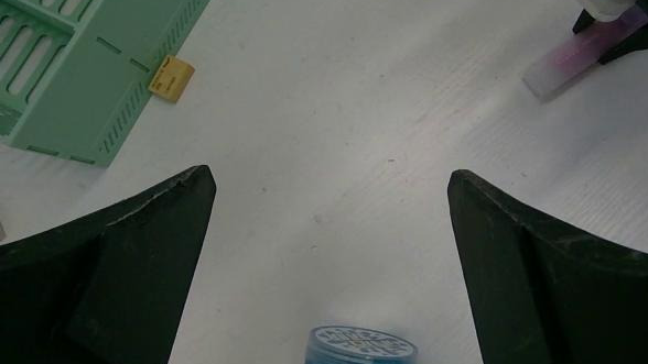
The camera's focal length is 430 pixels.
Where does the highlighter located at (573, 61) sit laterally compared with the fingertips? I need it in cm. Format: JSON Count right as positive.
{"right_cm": 16.4}

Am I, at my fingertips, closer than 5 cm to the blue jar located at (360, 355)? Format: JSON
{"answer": false}

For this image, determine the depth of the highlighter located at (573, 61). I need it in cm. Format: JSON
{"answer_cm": 29.9}

